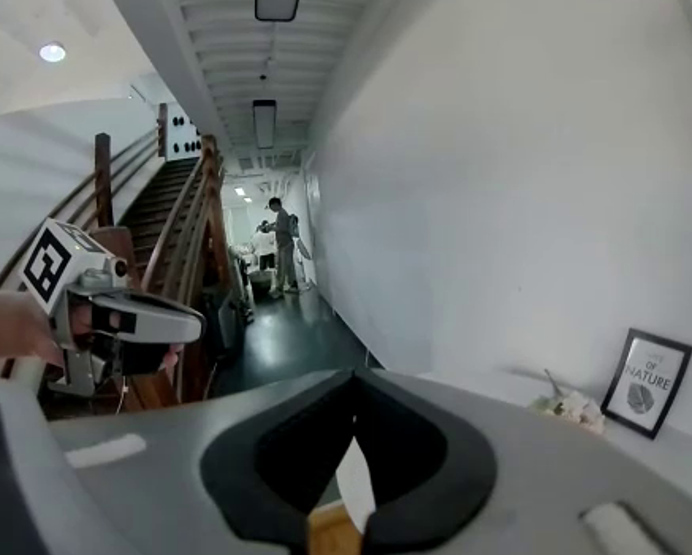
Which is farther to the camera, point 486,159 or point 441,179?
point 441,179

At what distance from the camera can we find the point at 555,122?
39.0cm

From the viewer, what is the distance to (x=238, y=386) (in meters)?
1.884

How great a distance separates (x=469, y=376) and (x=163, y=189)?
14.171 ft

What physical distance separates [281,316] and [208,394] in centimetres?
175.4

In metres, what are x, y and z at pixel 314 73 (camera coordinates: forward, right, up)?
(1.743, -0.315, 1.874)

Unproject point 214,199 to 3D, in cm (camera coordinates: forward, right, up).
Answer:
(248.3, -153.6, 87.8)

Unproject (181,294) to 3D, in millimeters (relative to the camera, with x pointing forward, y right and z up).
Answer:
(1389, -1062, -128)

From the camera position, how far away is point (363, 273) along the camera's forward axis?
6.357 feet

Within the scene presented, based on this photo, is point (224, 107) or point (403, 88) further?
point (224, 107)

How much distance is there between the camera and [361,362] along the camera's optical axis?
206.5cm

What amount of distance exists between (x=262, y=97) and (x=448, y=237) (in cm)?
246.2

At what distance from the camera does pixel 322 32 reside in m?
1.207

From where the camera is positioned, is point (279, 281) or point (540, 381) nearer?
point (540, 381)

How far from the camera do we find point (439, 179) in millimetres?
862

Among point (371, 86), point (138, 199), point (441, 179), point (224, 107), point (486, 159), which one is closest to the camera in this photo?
point (486, 159)

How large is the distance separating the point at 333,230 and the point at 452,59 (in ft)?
6.805

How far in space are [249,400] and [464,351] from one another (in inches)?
39.94

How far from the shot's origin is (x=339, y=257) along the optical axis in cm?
254.6

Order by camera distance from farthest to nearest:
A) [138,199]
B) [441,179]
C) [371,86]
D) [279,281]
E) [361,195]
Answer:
1. [279,281]
2. [138,199]
3. [361,195]
4. [371,86]
5. [441,179]

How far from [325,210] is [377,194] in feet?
4.842

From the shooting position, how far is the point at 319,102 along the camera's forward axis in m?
2.303

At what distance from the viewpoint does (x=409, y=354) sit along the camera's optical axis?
1.395 m
